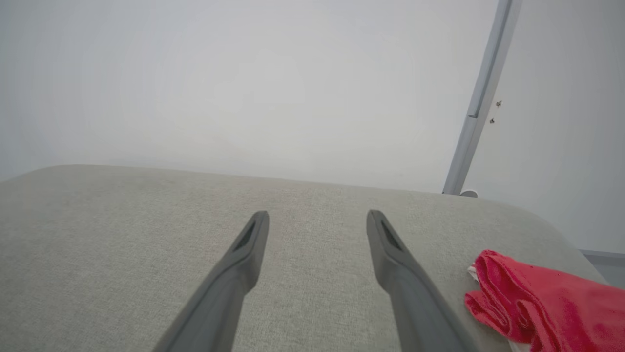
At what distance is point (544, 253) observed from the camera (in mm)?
295

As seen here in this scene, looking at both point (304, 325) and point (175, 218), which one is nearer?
point (304, 325)

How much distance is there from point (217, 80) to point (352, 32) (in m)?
0.30

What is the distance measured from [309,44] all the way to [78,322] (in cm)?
52.3

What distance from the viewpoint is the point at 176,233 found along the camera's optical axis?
305 mm

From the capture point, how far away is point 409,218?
343mm

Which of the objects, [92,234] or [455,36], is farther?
[455,36]

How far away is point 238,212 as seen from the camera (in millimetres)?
344

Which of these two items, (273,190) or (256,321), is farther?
(273,190)

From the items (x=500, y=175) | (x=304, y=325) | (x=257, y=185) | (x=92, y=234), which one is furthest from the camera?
(x=500, y=175)

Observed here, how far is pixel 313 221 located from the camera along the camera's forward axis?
0.33 meters

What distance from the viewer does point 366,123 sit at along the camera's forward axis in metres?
0.54

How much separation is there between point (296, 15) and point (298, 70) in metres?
0.10

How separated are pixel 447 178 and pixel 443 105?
18.5 cm

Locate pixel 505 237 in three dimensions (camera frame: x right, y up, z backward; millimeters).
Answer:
(263, -83, -319)

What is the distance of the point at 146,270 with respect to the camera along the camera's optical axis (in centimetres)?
25.6

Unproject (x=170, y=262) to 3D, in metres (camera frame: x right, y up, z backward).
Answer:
(-0.156, -0.096, -0.266)

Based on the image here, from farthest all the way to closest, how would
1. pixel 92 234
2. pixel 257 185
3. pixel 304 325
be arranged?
pixel 257 185, pixel 92 234, pixel 304 325

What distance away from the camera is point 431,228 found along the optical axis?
1.066 ft

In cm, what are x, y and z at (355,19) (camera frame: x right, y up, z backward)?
(8.5, 29.4, -44.9)

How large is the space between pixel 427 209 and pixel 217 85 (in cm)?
49.3

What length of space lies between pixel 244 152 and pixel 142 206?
287mm

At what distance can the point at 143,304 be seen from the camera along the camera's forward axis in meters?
0.22
